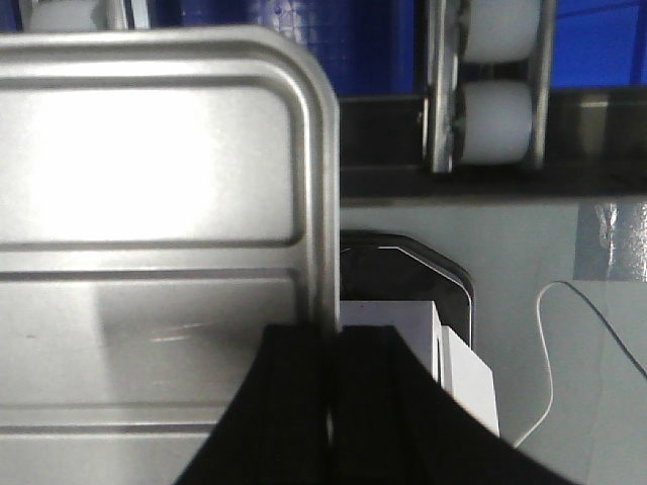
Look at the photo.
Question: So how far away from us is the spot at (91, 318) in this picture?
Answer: 137 mm

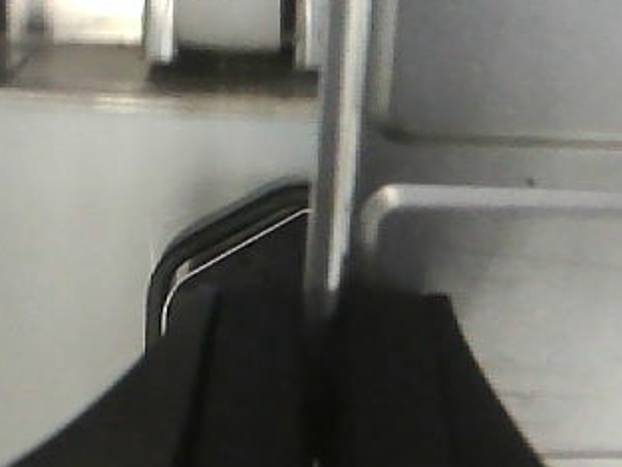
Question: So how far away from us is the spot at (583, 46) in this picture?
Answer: 124 mm

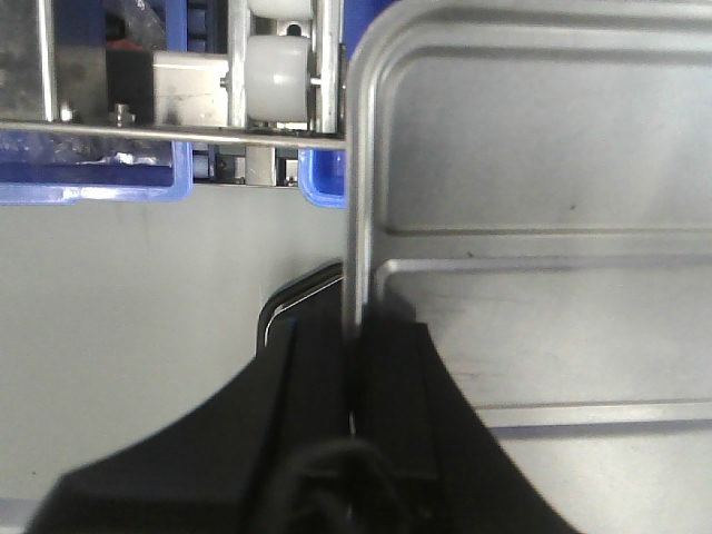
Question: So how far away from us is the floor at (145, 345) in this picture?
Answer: 975 mm

